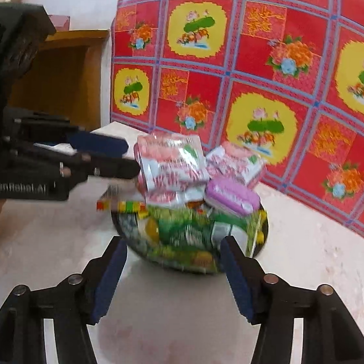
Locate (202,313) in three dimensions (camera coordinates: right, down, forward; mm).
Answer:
(18, 107, 139)

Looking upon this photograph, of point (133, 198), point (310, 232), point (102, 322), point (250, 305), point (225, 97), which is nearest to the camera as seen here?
point (250, 305)

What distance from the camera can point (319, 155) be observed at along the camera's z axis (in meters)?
0.258

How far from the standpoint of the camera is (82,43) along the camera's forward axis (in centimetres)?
34.6

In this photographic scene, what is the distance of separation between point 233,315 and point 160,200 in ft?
0.422

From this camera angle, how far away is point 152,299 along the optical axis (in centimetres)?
14.4

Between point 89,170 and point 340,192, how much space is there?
35.0cm

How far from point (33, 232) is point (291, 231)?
1.024 ft

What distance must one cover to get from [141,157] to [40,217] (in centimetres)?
14.0

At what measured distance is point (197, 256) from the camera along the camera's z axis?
5.69 inches

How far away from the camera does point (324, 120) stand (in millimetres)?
232

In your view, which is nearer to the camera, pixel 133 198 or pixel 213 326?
pixel 213 326

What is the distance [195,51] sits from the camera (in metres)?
0.296

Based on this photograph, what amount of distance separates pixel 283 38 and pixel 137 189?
292mm

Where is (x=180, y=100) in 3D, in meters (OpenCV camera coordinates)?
(-0.001, -0.155, 0.360)

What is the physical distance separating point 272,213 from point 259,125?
5.54 inches

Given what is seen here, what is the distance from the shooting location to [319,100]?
224 mm

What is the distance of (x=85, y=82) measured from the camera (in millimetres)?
427

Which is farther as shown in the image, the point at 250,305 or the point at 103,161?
the point at 103,161

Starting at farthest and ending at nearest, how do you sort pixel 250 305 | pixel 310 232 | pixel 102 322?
1. pixel 310 232
2. pixel 102 322
3. pixel 250 305

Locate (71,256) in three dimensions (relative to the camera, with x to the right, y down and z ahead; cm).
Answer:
(-10.5, 7.0, 16.1)

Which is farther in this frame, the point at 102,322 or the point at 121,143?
the point at 121,143

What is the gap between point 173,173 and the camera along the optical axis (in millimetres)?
199
